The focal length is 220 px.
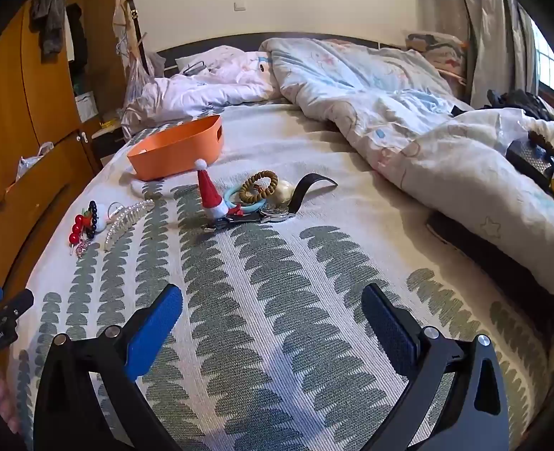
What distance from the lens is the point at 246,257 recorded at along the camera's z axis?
0.205 meters

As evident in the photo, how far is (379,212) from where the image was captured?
0.845ft

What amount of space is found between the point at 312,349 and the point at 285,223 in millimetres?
143

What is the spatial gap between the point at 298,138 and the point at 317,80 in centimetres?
49.9

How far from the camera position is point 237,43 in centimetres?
113.5

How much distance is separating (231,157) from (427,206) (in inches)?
13.31

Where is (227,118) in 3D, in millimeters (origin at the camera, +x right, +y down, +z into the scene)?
(-156, -340, 635)

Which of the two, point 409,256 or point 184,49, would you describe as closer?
point 409,256

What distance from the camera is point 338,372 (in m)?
0.124

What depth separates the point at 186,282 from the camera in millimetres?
198

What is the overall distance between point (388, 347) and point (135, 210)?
1.148 feet

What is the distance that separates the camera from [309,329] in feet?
0.499

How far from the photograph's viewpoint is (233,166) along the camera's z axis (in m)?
0.377

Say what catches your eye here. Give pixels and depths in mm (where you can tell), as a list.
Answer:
- brown bead bracelet [258,187]
- watch [275,210]: 268 mm
- teal ring [240,204]
- tiny Santa hat [210,194]: 241 mm

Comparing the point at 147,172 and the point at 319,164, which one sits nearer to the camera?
the point at 319,164

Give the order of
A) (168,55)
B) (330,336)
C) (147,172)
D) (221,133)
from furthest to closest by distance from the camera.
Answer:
(168,55) > (221,133) > (147,172) > (330,336)

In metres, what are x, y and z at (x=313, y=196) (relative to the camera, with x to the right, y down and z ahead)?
(0.048, -0.039, 0.291)

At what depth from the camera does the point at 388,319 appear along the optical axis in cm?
7.8
